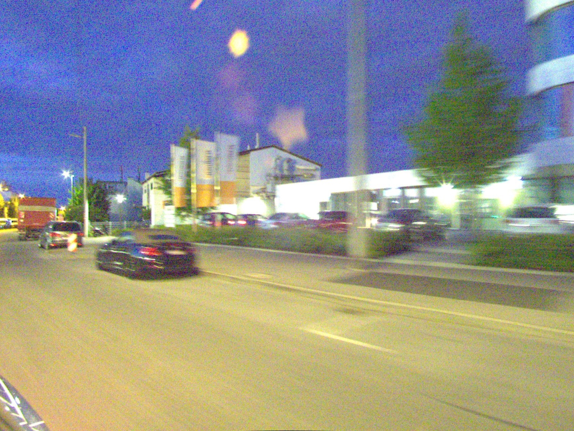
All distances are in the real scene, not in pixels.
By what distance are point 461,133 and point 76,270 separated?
14325mm

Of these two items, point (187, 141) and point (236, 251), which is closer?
point (236, 251)

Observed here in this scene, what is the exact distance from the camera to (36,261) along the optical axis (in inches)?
593

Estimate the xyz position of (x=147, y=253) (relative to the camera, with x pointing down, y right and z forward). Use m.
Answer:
(0.99, -3.72, 9.64)

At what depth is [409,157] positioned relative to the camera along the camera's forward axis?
15067mm

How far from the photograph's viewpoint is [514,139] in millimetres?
12710

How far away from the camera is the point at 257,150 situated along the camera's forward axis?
185 feet

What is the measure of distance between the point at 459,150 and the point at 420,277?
244 inches

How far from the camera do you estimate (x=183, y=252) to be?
10.2 metres

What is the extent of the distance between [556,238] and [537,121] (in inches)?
197

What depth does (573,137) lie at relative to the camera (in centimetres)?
1546

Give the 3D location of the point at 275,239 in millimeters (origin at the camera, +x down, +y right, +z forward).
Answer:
(1012, -515, 15771)

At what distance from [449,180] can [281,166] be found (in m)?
45.1

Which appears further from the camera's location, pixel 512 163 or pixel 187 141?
pixel 187 141

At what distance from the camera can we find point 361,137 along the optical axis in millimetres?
9930

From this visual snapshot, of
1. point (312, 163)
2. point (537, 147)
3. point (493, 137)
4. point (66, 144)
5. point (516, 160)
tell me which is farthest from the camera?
point (312, 163)

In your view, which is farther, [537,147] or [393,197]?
[393,197]

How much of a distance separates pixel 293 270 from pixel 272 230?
262 inches

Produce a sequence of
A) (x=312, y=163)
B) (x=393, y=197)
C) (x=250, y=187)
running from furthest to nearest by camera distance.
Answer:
1. (x=312, y=163)
2. (x=250, y=187)
3. (x=393, y=197)

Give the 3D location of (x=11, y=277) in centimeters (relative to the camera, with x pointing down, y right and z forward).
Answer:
(172, -793, 1042)

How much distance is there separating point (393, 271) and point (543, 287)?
11.2ft

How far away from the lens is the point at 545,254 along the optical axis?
8755 mm

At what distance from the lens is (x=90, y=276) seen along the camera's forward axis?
1077 centimetres
